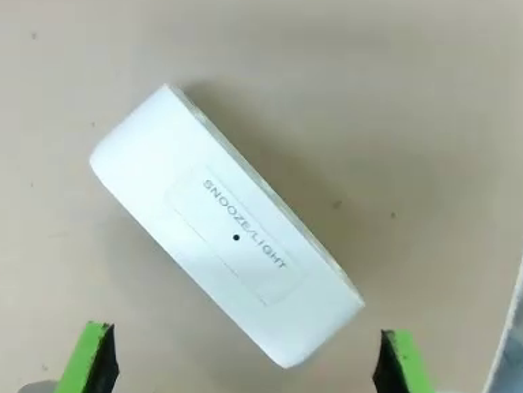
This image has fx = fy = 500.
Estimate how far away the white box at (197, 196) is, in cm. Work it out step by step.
Physical span ≈ 12.3 cm
Opposite edges: (124, 118), (329, 338)
Span in pixels = √((329 − 124)² + (338 − 118)²) = 301 px
Distance from the camera = focal length × physical span / span in pixels = 500 × 12.3 / 301 = 20.4 cm
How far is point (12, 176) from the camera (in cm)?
27.5
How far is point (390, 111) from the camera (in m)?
0.243
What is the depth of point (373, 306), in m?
0.258
